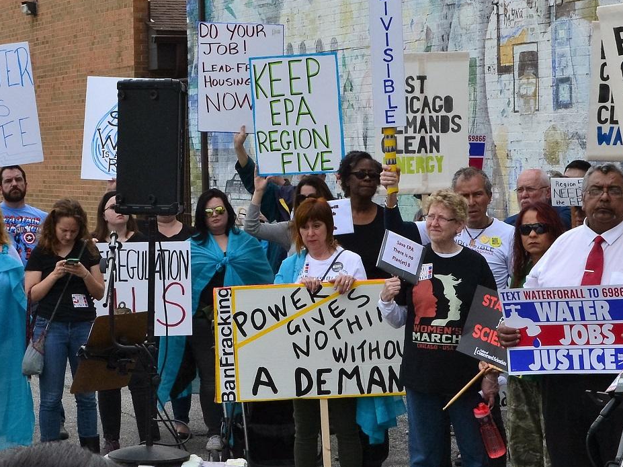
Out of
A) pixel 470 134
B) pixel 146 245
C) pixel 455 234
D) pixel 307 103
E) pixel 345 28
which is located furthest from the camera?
pixel 345 28

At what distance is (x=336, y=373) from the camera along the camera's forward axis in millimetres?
9195

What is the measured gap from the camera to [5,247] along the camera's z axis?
11.3 m

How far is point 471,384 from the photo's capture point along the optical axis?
8.09 metres

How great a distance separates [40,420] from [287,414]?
182 centimetres

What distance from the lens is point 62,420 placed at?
1063cm

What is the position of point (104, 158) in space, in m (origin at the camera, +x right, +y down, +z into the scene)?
(-2.31, -0.84, 16.34)

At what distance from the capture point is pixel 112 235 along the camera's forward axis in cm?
1194

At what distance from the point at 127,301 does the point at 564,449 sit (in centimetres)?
409

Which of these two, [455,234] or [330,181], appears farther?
[330,181]

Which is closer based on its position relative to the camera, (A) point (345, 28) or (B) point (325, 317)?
(B) point (325, 317)

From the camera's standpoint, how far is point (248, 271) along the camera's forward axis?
11319mm

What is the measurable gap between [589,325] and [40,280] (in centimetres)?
476

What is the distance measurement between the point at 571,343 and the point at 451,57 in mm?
5338

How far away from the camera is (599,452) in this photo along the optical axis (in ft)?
23.1

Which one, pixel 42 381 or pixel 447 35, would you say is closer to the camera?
pixel 42 381

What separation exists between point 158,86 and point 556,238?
258cm

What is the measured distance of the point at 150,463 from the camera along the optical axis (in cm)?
486

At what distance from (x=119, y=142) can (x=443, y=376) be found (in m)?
2.49

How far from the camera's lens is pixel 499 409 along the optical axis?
32.8 ft

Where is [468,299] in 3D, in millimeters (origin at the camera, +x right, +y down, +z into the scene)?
(872, 366, 8241)

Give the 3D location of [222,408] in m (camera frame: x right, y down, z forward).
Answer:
(-0.69, 1.35, 11.37)

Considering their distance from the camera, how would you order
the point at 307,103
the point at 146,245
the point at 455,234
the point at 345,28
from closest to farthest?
the point at 455,234 → the point at 146,245 → the point at 307,103 → the point at 345,28
